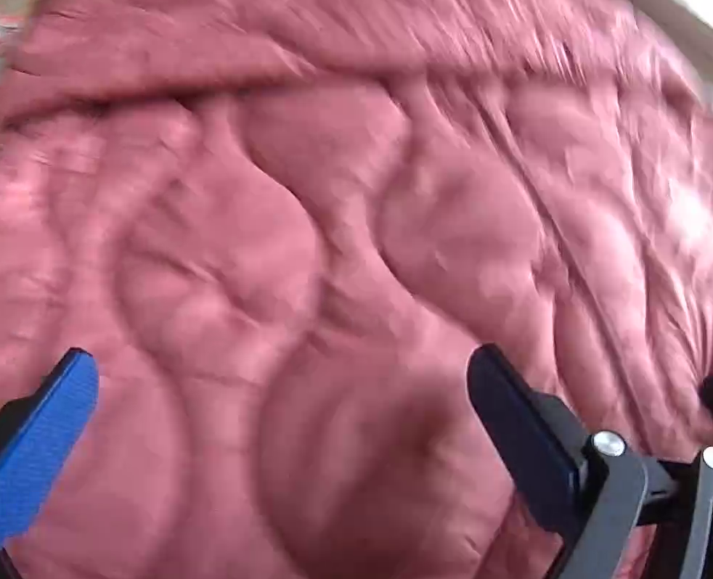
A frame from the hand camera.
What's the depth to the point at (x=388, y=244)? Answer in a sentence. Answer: The camera sees the point at (x=388, y=244) at a depth of 151 mm.
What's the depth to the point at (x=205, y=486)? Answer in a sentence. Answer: The camera sees the point at (x=205, y=486) at a depth of 102 mm.
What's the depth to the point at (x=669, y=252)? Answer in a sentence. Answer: The camera sees the point at (x=669, y=252) at a depth of 162 mm.
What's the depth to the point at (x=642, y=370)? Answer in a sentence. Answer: The camera sees the point at (x=642, y=370) at a depth of 128 mm.
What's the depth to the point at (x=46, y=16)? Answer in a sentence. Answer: The camera sees the point at (x=46, y=16) at a depth of 196 mm.
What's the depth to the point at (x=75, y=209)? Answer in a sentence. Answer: The camera sees the point at (x=75, y=209) at a depth of 145 mm.
